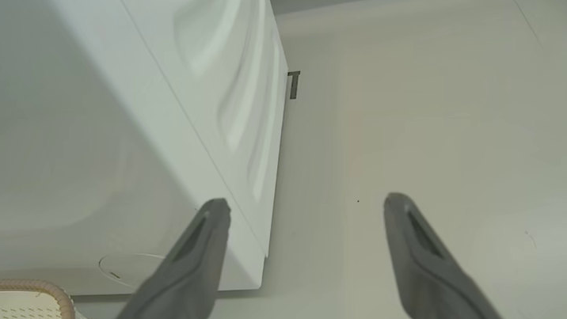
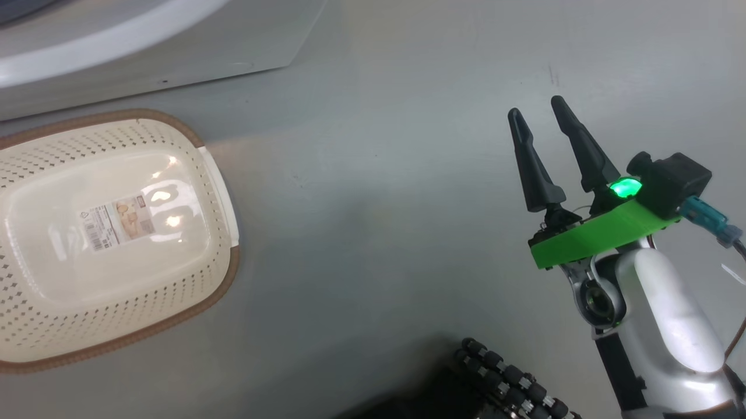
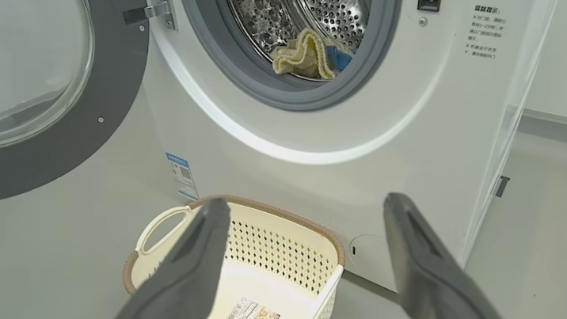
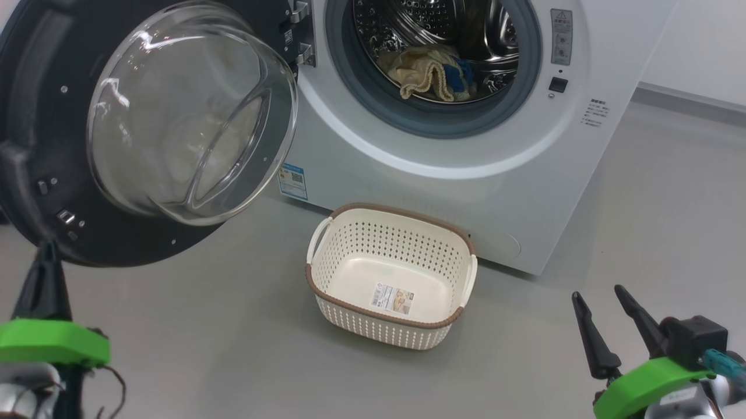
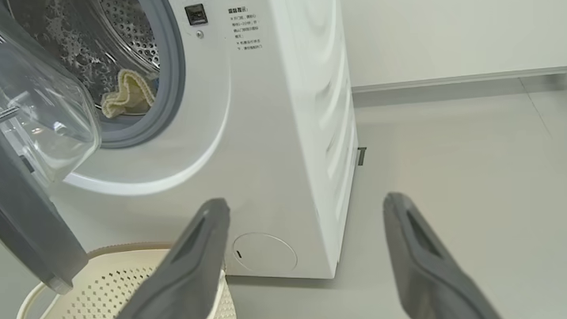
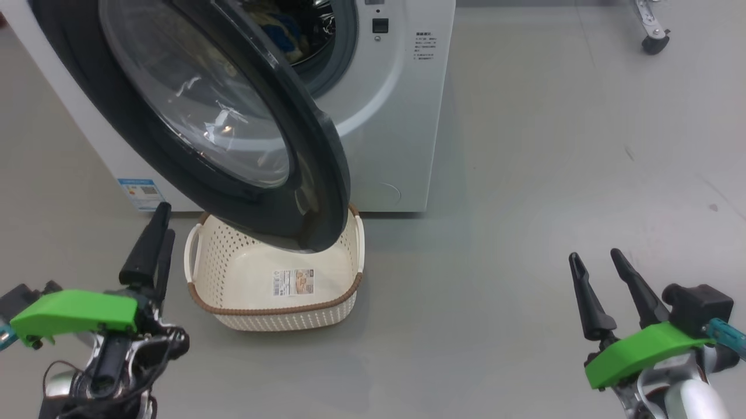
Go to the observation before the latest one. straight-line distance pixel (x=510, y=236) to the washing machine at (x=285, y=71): 51.7 cm
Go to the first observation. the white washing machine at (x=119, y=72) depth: 23.6 cm
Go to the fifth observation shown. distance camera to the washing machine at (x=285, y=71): 45.1 cm
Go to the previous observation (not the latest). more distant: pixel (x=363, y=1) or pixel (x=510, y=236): pixel (x=363, y=1)
